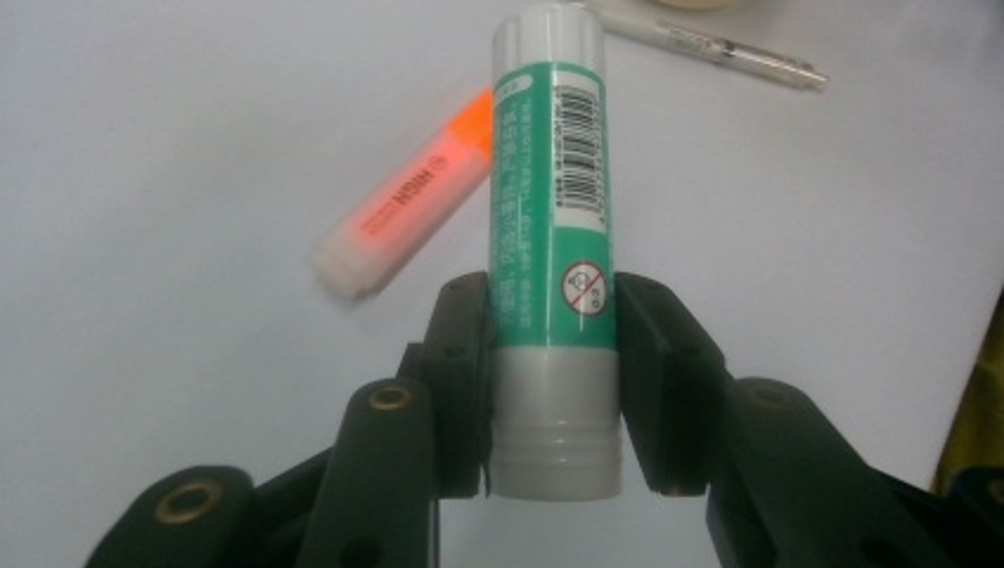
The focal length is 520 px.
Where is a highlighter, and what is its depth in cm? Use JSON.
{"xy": [368, 247], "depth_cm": 19.1}
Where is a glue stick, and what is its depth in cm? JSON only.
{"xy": [555, 412], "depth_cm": 8.3}
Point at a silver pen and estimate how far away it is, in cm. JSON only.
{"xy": [657, 31], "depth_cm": 26.7}
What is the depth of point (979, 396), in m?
0.21
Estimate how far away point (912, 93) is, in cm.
28.4
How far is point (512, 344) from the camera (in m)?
0.08
